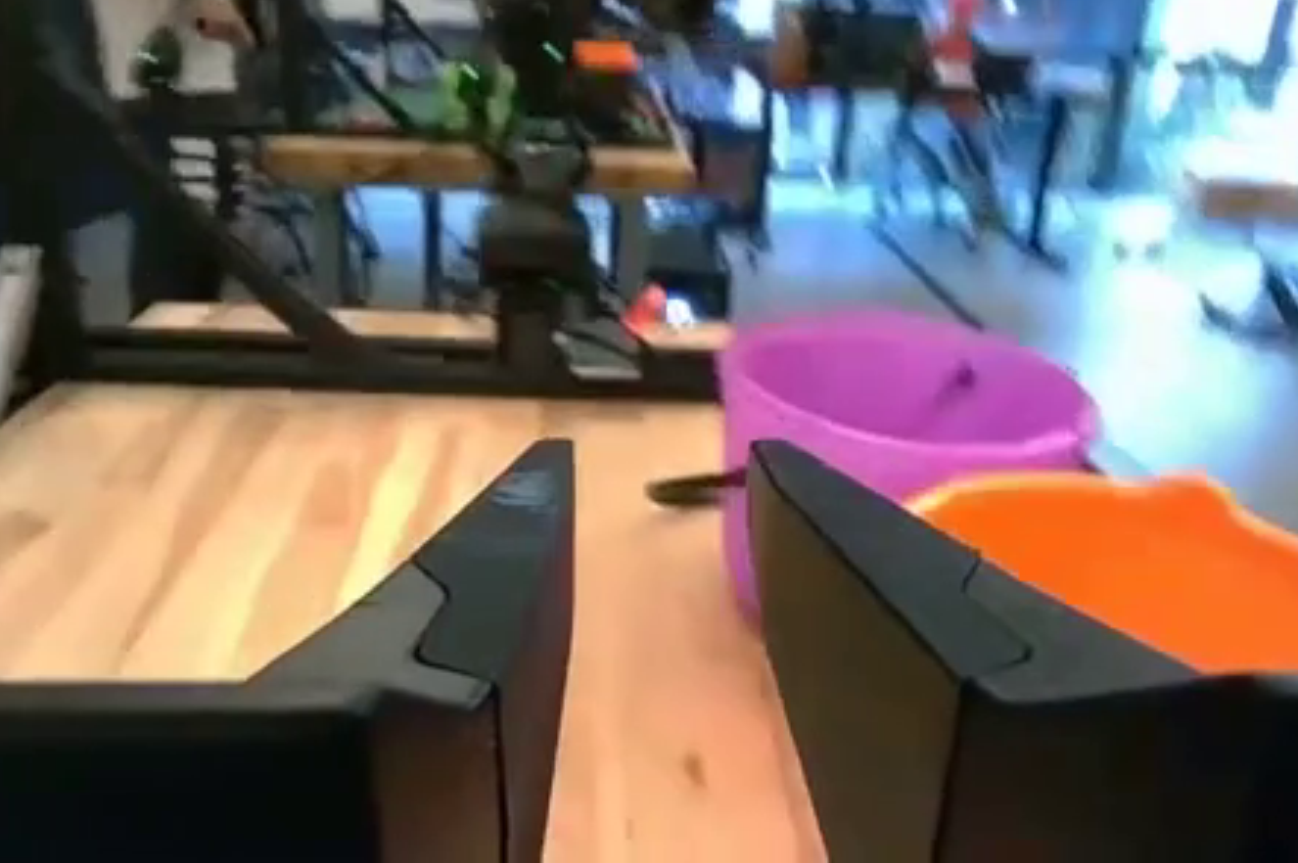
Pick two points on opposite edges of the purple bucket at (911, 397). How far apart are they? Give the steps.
Real size ≈ 16.8 cm
Edges: (723, 405), (1093, 405)
Size in pixels = 1093 - 723 = 370 px
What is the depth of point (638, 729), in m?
0.413
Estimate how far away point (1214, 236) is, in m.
4.514
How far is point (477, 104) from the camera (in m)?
2.013
